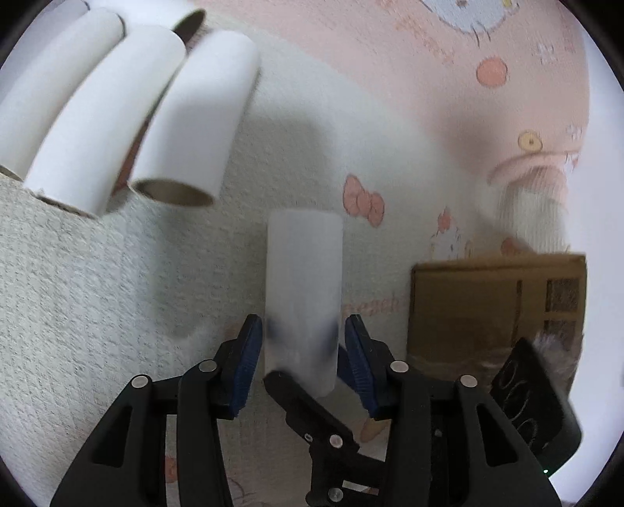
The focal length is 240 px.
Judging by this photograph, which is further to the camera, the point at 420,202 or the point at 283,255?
the point at 420,202

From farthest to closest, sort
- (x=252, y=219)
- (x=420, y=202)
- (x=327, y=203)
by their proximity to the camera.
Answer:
(x=420, y=202) > (x=327, y=203) > (x=252, y=219)

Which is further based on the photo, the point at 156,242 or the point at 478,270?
the point at 478,270

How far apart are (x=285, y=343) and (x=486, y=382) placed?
198mm

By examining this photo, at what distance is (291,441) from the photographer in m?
0.146

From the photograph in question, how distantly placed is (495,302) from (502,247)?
0.321m

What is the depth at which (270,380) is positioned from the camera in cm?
10.2

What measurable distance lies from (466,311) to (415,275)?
0.224 feet

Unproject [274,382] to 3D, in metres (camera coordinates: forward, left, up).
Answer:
(0.100, 0.016, -0.056)

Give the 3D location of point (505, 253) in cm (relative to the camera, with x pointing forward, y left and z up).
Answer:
(36.6, -39.9, 1.4)

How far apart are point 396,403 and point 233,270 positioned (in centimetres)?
10.3

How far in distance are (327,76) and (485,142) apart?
355mm

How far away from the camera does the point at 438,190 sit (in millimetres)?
295

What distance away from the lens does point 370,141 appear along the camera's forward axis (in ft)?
0.668

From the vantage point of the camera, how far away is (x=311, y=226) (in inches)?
4.17

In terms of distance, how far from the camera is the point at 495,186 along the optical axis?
383 millimetres

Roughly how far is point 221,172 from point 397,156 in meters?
0.207

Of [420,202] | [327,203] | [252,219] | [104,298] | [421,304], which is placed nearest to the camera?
[104,298]

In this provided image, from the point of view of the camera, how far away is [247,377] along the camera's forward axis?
82mm

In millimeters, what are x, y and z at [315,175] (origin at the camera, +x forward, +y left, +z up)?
(163, -5, 61)

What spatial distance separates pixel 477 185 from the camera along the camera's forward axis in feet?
1.299

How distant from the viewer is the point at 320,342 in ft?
0.350

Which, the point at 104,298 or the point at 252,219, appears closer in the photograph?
the point at 104,298
